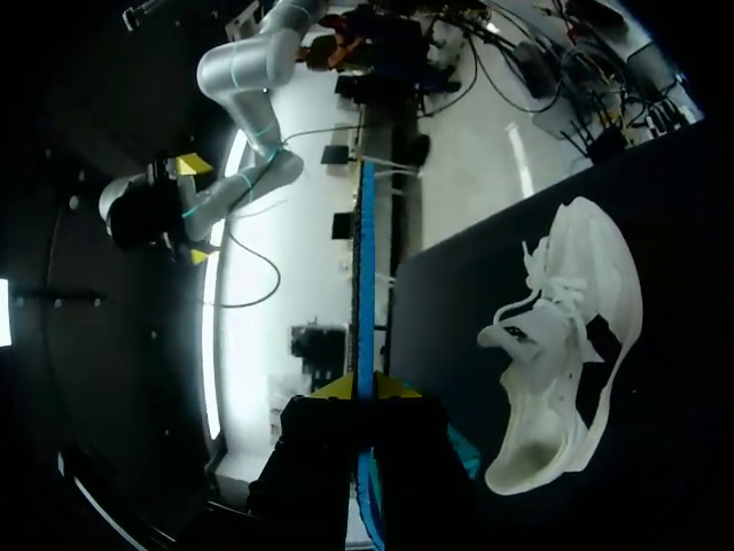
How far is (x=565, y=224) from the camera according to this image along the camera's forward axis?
16.6cm

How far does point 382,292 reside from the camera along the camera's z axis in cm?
330.3

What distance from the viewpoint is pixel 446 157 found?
6.691 ft

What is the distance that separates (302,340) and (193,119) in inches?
142.23

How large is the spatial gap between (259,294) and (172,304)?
4.143ft

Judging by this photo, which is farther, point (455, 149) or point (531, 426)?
point (455, 149)

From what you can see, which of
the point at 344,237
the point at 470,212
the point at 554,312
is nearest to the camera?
the point at 554,312

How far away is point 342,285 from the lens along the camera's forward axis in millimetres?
3161

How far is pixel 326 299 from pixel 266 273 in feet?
2.865

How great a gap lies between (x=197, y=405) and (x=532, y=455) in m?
3.578

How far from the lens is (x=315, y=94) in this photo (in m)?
3.285

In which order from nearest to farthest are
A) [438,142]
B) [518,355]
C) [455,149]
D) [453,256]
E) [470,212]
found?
[518,355] < [453,256] < [470,212] < [455,149] < [438,142]

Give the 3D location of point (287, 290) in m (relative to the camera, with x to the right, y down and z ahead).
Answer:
(-1.025, 0.120, 3.059)

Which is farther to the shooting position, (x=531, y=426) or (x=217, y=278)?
(x=217, y=278)

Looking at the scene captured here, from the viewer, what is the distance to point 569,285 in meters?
0.149

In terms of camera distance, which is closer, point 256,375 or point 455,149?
point 455,149

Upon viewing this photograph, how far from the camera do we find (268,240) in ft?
10.060

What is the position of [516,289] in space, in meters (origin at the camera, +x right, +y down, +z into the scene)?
(0.220, 0.012, 0.305)

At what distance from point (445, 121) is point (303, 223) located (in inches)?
86.52

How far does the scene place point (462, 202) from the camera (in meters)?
1.811

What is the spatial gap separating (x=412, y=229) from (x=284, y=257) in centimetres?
169.1

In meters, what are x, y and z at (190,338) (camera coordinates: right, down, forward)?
(-2.205, 0.710, 2.423)

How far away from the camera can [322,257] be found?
3151 millimetres
